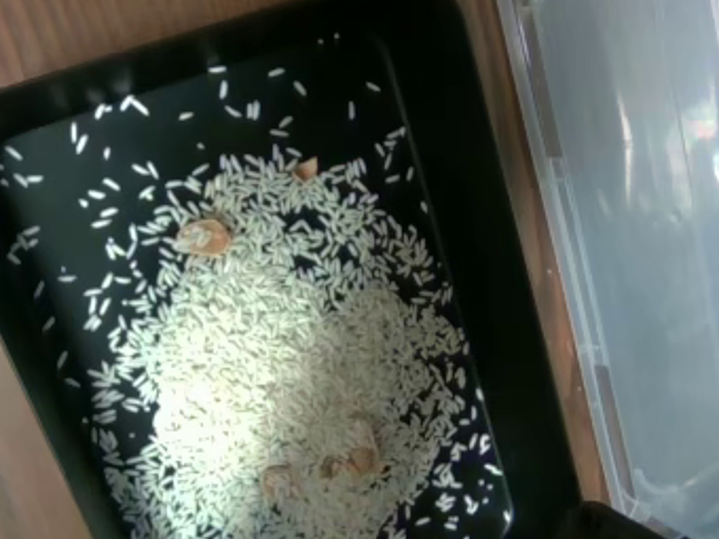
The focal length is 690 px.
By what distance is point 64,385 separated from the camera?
0.241m

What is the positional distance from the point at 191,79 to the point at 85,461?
149 millimetres

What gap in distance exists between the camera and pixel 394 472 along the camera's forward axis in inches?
12.17

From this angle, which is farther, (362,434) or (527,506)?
(527,506)

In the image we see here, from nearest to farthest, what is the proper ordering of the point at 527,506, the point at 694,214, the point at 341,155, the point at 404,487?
1. the point at 341,155
2. the point at 404,487
3. the point at 527,506
4. the point at 694,214

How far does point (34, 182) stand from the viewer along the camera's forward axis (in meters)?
0.231

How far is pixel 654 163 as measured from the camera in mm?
353

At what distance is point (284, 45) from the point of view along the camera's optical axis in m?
0.268

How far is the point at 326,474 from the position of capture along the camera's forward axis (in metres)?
0.293

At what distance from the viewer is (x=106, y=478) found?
251 millimetres

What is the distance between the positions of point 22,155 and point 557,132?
23.1cm

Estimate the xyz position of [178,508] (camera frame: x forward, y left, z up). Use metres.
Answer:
(0.265, 0.073, -0.096)

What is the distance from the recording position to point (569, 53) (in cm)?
32.7

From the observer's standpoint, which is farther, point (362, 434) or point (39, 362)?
point (362, 434)

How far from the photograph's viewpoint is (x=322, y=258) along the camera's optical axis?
0.928ft

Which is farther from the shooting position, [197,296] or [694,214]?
[694,214]

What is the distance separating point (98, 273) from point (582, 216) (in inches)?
8.80

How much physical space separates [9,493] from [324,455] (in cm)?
12.7

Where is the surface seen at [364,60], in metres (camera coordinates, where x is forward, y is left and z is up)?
(0.285, -0.001, 0.085)

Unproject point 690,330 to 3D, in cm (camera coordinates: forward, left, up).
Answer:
(37.6, -16.8, -3.2)

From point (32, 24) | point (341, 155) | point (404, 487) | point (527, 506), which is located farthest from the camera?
point (527, 506)

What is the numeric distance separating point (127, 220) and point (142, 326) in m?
0.040

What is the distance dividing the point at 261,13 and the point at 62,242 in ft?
0.350
